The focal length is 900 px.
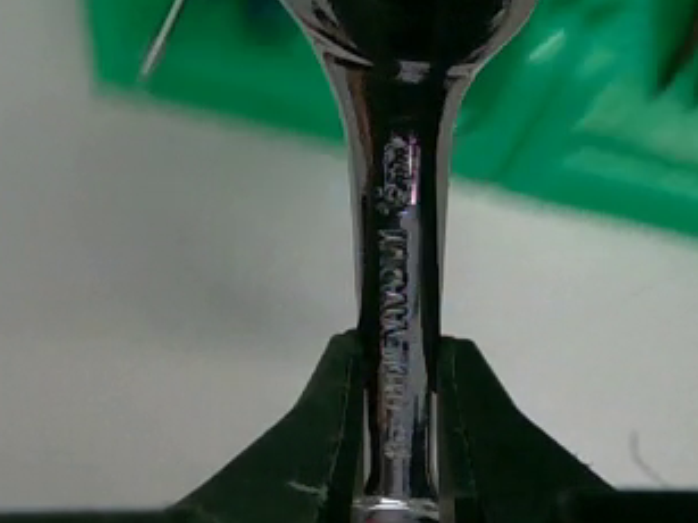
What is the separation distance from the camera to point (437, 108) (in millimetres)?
110

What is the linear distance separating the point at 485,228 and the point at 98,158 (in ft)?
0.418

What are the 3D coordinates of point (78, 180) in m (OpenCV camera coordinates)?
(-0.086, -0.026, 0.292)

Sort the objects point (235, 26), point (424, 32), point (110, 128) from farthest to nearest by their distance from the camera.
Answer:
point (110, 128), point (235, 26), point (424, 32)

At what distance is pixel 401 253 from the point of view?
12.0 centimetres

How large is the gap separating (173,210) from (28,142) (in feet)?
0.164

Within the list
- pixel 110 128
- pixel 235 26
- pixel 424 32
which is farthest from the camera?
pixel 110 128

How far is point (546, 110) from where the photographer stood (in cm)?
24.4

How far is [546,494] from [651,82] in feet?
0.718

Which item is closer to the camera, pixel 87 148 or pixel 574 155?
pixel 574 155

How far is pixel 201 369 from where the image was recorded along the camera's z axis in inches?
12.11

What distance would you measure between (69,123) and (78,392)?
9.0cm

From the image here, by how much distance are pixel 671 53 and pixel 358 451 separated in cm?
20.9

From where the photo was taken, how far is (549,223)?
297 mm

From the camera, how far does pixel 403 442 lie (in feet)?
0.406

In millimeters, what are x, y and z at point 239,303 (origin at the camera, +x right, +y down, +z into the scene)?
(-36, 14, 302)

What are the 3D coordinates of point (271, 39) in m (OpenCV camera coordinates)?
(-0.021, -0.062, 0.248)

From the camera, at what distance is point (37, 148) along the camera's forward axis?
0.290m

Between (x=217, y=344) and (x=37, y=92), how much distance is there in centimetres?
9.9

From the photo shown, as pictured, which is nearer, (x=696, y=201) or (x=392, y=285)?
(x=392, y=285)

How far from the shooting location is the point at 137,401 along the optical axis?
310 millimetres

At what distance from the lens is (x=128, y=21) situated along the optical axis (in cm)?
23.9

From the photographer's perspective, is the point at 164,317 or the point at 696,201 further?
the point at 164,317
